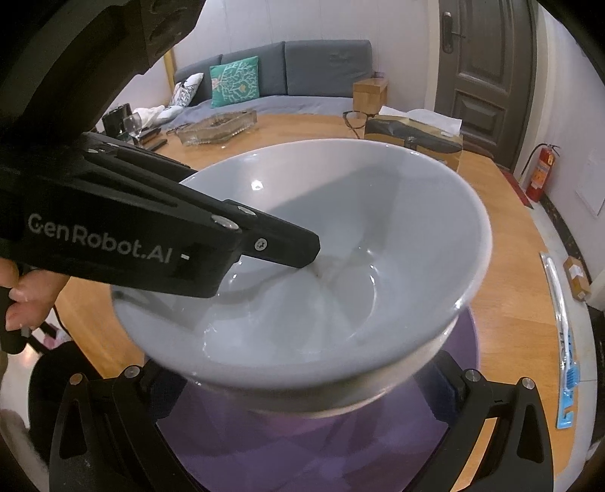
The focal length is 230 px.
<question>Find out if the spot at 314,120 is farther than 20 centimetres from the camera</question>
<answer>yes</answer>
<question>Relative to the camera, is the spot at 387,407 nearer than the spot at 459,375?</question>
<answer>no</answer>
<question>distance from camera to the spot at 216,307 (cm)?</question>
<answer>10 centimetres</answer>
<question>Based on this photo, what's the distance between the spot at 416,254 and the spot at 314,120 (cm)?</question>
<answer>55 centimetres</answer>
